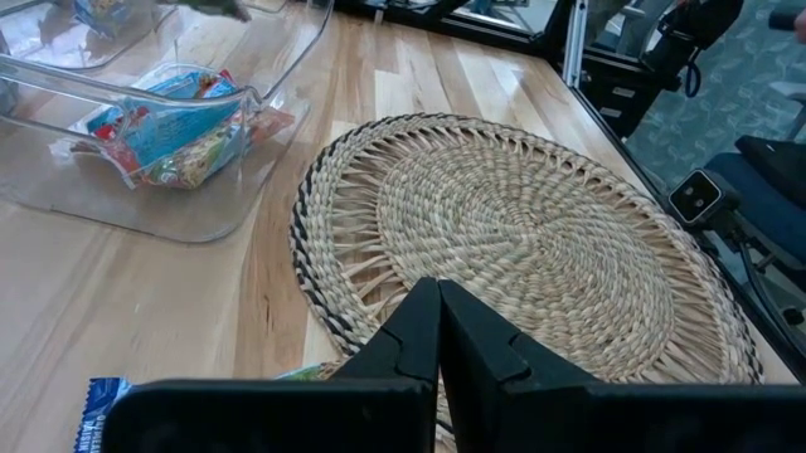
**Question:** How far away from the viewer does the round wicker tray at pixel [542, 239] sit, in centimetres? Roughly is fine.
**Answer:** Estimated at 34 cm.

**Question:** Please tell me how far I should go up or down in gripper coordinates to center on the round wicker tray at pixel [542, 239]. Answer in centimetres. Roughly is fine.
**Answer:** It's 7 cm down in the gripper's frame.

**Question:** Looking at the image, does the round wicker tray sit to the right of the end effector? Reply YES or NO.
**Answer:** YES.

